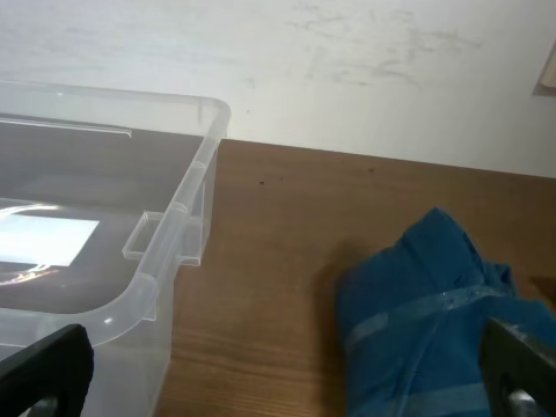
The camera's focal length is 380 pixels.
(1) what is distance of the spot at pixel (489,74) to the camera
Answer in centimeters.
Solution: Roughly 55.0 centimeters.
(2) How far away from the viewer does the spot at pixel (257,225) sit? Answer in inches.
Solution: The camera is 16.8 inches from the spot at pixel (257,225).
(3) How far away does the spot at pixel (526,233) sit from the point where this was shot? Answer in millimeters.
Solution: The depth is 469 millimeters.
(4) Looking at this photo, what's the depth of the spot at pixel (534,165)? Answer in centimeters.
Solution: Depth: 61.6 centimeters.
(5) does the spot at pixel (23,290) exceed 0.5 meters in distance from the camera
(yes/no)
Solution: no
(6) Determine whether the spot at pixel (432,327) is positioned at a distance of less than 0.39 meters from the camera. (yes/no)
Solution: yes
